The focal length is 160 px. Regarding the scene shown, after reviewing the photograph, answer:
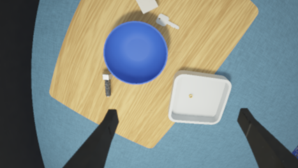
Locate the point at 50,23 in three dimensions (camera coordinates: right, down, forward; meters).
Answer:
(-0.276, -0.165, 0.366)

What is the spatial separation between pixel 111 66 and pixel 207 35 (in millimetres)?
238

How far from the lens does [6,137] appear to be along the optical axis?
0.529m

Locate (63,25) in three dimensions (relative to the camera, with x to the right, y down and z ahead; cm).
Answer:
(-23.0, -15.4, 36.8)

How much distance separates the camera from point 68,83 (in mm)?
436

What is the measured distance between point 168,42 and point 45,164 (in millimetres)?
818

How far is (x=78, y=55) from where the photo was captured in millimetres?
399

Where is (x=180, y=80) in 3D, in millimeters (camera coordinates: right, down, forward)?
(80, -8, 406)

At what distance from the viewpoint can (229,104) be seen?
42.9 cm

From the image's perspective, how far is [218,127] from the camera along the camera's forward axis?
466mm

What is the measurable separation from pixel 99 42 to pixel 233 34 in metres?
0.334

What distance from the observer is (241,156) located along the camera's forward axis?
52.3cm

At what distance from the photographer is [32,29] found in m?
0.565

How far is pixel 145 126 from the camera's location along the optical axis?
0.478 meters

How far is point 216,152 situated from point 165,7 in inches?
19.90

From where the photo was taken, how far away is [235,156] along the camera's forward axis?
0.525 metres
